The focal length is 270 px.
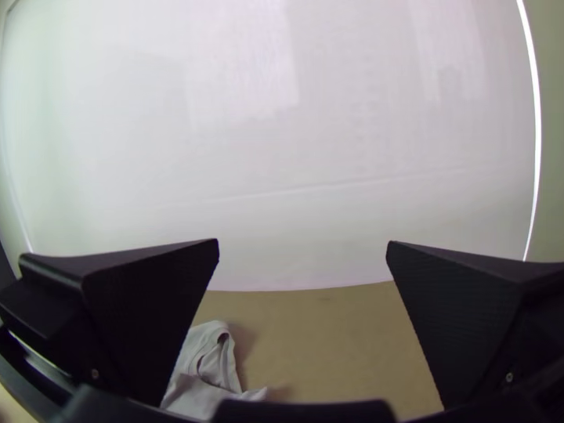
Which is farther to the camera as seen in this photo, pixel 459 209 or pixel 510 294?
pixel 459 209

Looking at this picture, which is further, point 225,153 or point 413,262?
point 225,153

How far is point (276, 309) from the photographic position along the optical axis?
531 mm

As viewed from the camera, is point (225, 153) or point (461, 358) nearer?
point (461, 358)

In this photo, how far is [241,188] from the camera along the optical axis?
55.4 cm

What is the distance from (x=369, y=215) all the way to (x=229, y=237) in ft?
1.005

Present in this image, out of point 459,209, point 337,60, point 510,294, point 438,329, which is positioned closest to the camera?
point 510,294

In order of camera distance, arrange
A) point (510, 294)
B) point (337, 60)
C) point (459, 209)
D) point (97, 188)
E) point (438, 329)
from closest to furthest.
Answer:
point (510, 294) < point (438, 329) < point (337, 60) < point (459, 209) < point (97, 188)

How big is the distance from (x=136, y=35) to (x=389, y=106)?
0.593 meters

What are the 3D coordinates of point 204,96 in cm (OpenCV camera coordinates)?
(-16.2, -22.9, 49.8)

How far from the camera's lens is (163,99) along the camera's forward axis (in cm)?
51.3

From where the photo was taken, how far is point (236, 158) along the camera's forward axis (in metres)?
0.534

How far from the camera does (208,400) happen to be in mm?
329

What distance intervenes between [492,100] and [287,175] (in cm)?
47.9

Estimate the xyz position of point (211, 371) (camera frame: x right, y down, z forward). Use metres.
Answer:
(-0.117, 0.261, 0.369)

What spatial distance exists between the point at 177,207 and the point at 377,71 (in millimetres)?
519

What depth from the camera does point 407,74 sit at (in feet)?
1.393

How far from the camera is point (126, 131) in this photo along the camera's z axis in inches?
21.69

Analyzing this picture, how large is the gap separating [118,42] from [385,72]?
625 mm

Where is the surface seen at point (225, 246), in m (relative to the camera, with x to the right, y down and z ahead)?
(-0.130, 0.081, 0.607)

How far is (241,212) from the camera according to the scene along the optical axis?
573 millimetres

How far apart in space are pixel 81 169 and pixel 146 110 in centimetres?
30.3

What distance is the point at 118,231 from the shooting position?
653 mm
